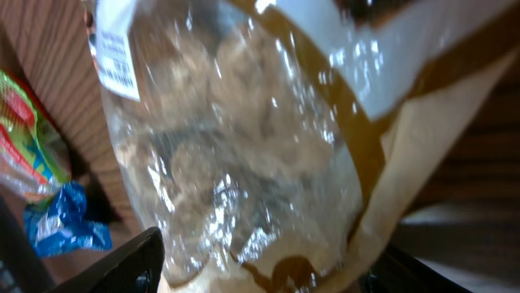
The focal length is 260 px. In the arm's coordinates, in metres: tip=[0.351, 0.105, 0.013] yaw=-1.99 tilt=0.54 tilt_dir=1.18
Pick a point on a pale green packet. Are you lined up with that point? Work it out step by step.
Pale green packet: pixel (35, 163)
Going straight down, the gripper lands at: (285, 206)
Error right in the image ≈ -0.201 m
Error up in the image ≈ -0.028 m, ignoring height (the point only appears above the landing spot because of the viewpoint)
Image right, in the arm's axes = (cos(yaw), sin(yaw)) = (cos(-1.99), sin(-1.99)) = (-0.407, -0.913)
Image up, in the arm's axes = (-sin(yaw), cos(yaw)) = (0.913, -0.407)
Move = error right * image right + error up * image up = -0.201 * (-0.407, -0.913) + (-0.028) * (0.913, -0.407) = (0.056, 0.195) m
Goal = tip + move = (0.351, 0.105) + (0.056, 0.195) = (0.407, 0.300) m
Distance to move = sqrt(0.056^2 + 0.195^2) = 0.203 m
Lined up (within 0.02 m)? 0.203 >= 0.02, so no
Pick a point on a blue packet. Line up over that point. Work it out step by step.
Blue packet: pixel (60, 233)
Going straight down, the gripper lands at: (285, 206)
Error right in the image ≈ -0.169 m
Error up in the image ≈ -0.074 m
Image right, in the arm's axes = (cos(yaw), sin(yaw)) = (cos(-1.99), sin(-1.99)) = (-0.407, -0.913)
Image up, in the arm's axes = (-sin(yaw), cos(yaw)) = (0.913, -0.407)
Move = error right * image right + error up * image up = -0.169 * (-0.407, -0.913) + (-0.074) * (0.913, -0.407) = (0.001, 0.184) m
Goal = tip + move = (0.351, 0.105) + (0.001, 0.184) = (0.352, 0.289) m
Distance to move = sqrt(0.001^2 + 0.184^2) = 0.184 m
Lined up to begin with (within 0.02 m)? 0.184 >= 0.02, so no
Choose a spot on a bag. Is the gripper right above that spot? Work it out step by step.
Bag: pixel (291, 108)
Going straight down, the gripper lands at: (285, 206)
Error right in the image ≈ 0.003 m
Error up in the image ≈ 0.046 m
Image right, in the arm's axes = (cos(yaw), sin(yaw)) = (cos(-1.99), sin(-1.99)) = (-0.407, -0.913)
Image up, in the arm's axes = (-sin(yaw), cos(yaw)) = (0.913, -0.407)
Move = error right * image right + error up * image up = 0.003 * (-0.407, -0.913) + 0.046 * (0.913, -0.407) = (0.041, -0.021) m
Goal = tip + move = (0.351, 0.105) + (0.041, -0.021) = (0.392, 0.084) m
Distance to move = sqrt(0.041^2 + (-0.021)^2) = 0.046 m
Lined up (within 0.02 m)? 0.046 >= 0.02, so no
